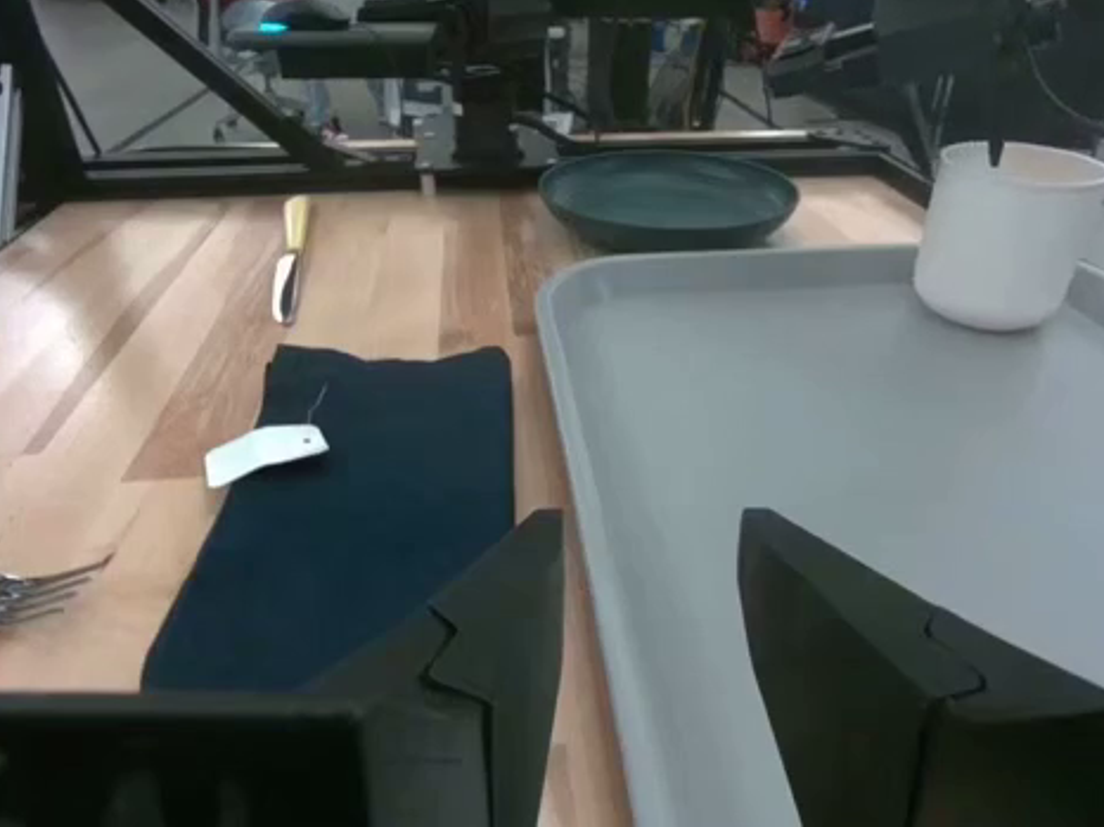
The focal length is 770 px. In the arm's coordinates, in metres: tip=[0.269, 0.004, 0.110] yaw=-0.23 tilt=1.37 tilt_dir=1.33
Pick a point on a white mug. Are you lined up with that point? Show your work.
White mug: pixel (1010, 231)
Spot straight below the gripper: below the picture
Gap right in the picture ≈ 0.223 m
Gap up in the picture ≈ 0.312 m
Picture right, in the arm's axes = (cos(yaw), sin(yaw)) = (cos(-0.23), sin(-0.23)) = (0.974, -0.228)
Picture up, in the arm's axes = (-sin(yaw), cos(yaw)) = (0.228, 0.974)
Move = gap right * picture right + gap up * picture up = 0.223 * (0.974, -0.228) + 0.312 * (0.228, 0.974) = (0.288, 0.253) m
Target = tip + move = (0.269, 0.004) + (0.288, 0.253) = (0.557, 0.257) m
Distance to move = sqrt(0.288^2 + 0.253^2) = 0.383 m
Lined up (within 0.02 m)? 0.383 >= 0.02, so no
